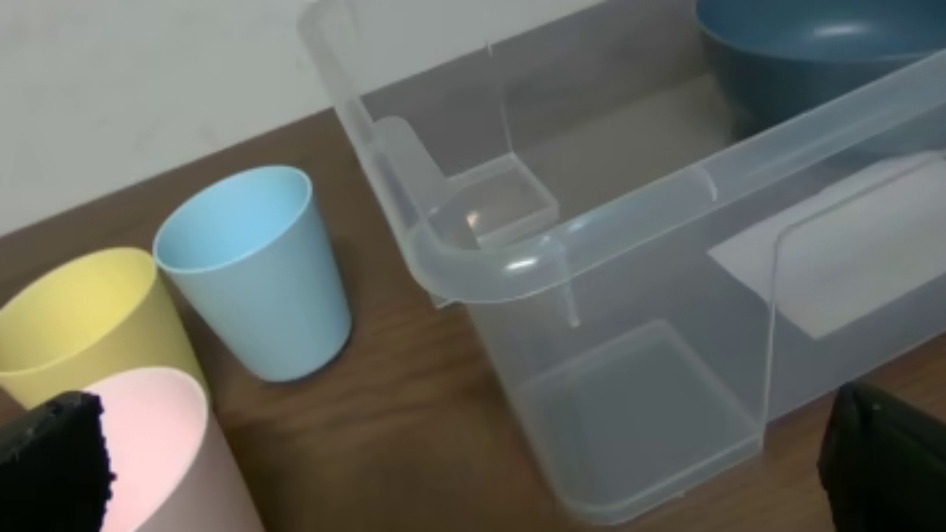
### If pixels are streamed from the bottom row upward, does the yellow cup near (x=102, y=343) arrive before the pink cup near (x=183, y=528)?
no

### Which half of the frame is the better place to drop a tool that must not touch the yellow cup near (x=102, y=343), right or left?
right

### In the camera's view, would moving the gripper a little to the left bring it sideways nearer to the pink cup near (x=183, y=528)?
yes

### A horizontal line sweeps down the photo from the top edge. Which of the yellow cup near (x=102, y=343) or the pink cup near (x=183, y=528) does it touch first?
the yellow cup

